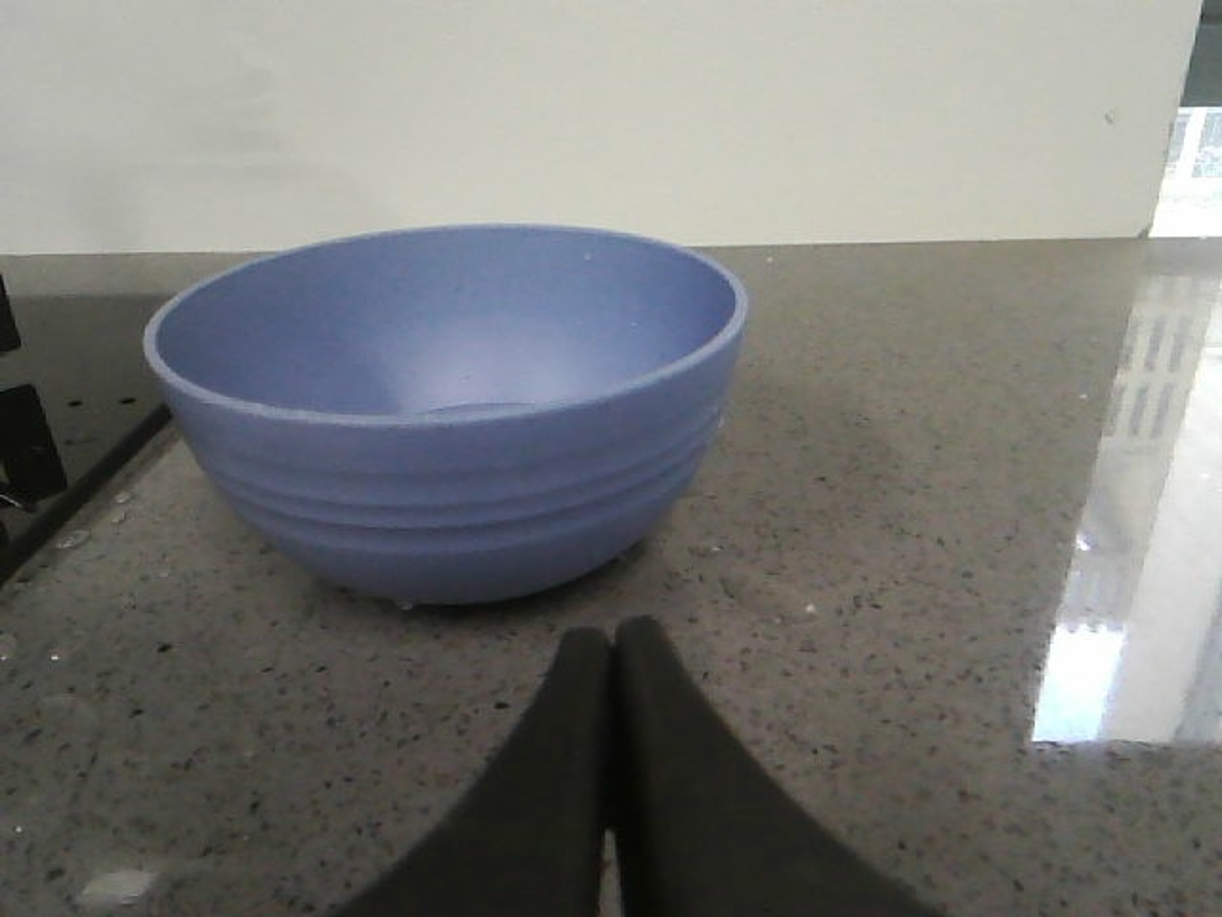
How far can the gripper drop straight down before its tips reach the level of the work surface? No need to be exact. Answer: 0.07m
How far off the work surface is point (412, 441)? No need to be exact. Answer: 0.07m
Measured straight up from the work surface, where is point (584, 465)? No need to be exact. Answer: 0.06m
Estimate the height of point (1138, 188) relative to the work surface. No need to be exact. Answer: 0.02m
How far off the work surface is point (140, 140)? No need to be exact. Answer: 0.06m
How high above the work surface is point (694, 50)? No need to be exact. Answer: 0.10m
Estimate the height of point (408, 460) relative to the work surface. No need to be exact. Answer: 0.07m
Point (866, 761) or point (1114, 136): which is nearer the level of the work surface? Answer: Point (866, 761)
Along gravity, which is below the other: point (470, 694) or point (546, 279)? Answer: Point (470, 694)
